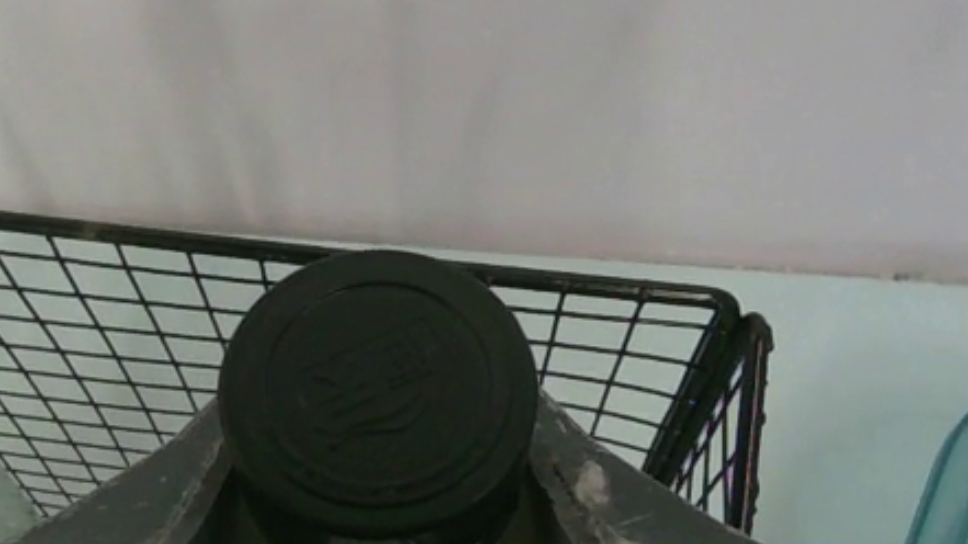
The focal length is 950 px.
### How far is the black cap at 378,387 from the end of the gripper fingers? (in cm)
5.1 cm

